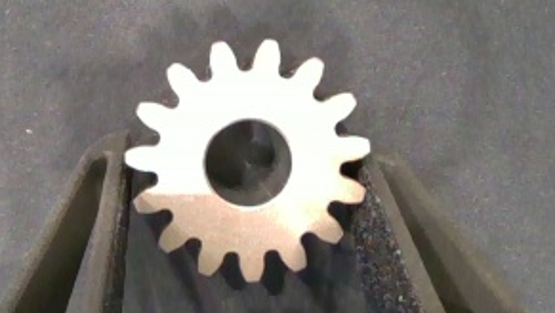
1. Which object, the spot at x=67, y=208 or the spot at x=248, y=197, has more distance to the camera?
The spot at x=248, y=197 lies farther out.
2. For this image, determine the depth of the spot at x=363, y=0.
Its depth is about 13.1 centimeters.
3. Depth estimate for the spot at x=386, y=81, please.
Roughly 13.5 centimeters from the viewpoint.
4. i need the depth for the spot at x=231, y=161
I'd estimate 12.7 centimeters.
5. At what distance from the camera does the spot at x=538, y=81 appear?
The spot at x=538, y=81 sits about 14.1 centimeters away.
